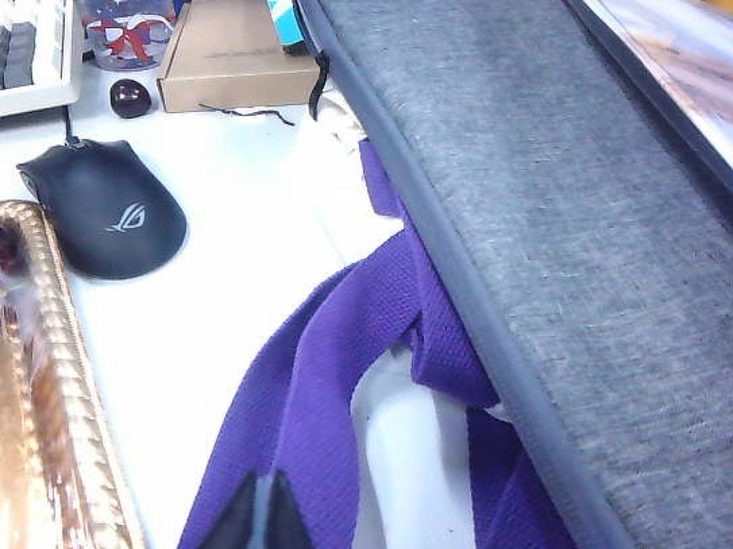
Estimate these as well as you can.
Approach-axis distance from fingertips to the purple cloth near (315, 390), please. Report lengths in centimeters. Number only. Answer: 8.2
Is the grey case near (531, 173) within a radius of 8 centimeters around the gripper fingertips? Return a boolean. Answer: false
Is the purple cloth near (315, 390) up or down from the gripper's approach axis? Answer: down
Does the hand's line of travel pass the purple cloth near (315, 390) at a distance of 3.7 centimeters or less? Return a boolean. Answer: false
